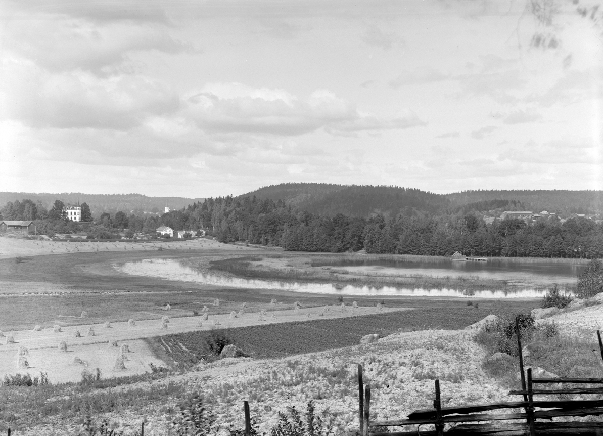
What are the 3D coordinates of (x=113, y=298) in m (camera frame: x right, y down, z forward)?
(-18.94, 8.16, 53.55)

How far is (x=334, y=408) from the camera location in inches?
561

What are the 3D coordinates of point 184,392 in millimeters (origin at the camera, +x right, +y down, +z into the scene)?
(-3835, 5701, 17338)

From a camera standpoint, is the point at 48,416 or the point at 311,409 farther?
the point at 48,416

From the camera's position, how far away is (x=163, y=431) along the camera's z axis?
43.3 feet

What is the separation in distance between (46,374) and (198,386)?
8.27m

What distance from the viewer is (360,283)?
79.0 m

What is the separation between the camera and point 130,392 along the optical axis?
56.8ft

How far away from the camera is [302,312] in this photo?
45.2m

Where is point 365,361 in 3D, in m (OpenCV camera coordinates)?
(2.40, 5.38, 19.79)

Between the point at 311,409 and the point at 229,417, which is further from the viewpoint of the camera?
the point at 229,417

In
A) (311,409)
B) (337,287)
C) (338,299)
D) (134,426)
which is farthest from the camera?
(337,287)

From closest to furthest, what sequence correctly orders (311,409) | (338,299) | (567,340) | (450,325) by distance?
(311,409), (567,340), (450,325), (338,299)

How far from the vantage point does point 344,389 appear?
15895 millimetres

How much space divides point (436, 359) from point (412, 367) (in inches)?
51.8

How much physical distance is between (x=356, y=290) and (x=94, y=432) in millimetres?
63632

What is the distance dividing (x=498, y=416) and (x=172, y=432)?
7422 mm

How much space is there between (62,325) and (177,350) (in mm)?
13136

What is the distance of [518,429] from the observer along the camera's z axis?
884cm

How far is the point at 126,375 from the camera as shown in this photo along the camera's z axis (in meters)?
22.2

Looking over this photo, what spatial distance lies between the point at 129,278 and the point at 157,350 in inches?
1987

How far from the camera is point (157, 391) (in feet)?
57.3

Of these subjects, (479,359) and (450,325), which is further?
(450,325)
